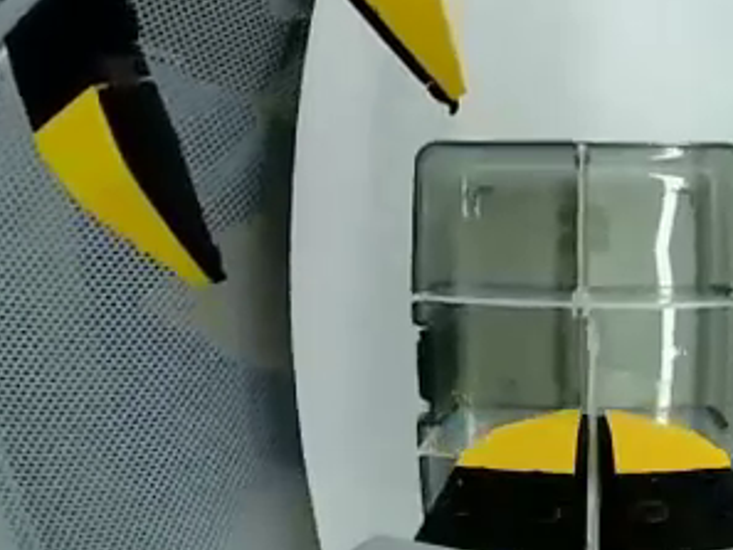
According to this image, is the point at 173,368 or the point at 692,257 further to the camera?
the point at 173,368

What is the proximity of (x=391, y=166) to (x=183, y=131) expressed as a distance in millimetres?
108

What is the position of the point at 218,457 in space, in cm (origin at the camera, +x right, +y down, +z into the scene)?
(-8.7, 9.8, 26.6)

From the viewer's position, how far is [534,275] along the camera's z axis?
0.682 feet

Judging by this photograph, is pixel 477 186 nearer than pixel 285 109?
Yes

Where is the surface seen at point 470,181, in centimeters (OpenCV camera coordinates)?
(4.4, -4.0, 21.7)

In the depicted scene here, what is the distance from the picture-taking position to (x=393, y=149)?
23.3cm

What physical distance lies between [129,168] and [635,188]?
0.18 meters

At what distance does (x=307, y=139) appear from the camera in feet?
0.82

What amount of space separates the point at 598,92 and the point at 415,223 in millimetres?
100

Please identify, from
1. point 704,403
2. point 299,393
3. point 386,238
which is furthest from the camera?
point 299,393

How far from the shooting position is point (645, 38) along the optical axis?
18.4 cm

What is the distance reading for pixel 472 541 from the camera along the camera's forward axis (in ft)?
0.23

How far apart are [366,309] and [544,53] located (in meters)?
0.14

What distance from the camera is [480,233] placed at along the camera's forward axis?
8.53 inches

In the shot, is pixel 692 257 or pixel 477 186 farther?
pixel 477 186

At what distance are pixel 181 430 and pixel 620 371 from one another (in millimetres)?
215

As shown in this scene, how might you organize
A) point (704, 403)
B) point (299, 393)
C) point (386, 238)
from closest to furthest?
point (704, 403) < point (386, 238) < point (299, 393)

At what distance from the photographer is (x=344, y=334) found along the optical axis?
24.8 cm

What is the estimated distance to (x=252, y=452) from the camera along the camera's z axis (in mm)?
280

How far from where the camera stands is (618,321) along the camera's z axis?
0.640 feet

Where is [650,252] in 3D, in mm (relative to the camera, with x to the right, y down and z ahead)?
(113, -7, 188)

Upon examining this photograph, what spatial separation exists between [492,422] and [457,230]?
8.3 cm
